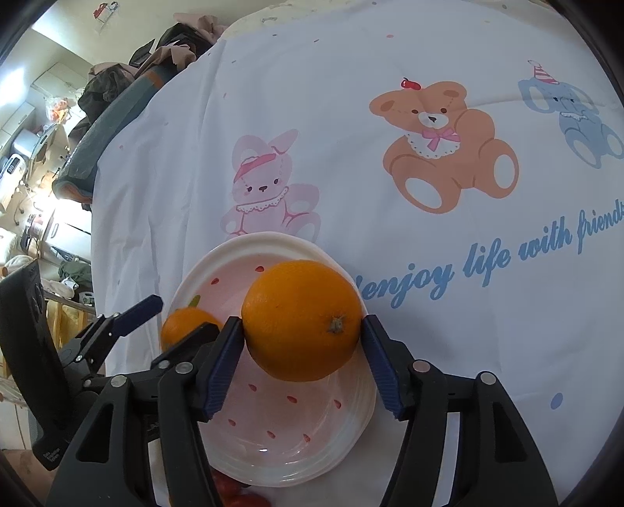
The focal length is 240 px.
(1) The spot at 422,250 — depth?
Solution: Around 0.134 meters.
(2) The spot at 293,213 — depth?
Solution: Around 0.195 meters.
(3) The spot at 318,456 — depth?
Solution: Around 0.112 meters.
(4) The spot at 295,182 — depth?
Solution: Around 0.202 meters.
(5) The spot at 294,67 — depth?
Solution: Around 0.261 meters.
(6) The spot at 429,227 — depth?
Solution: Around 0.135 meters.
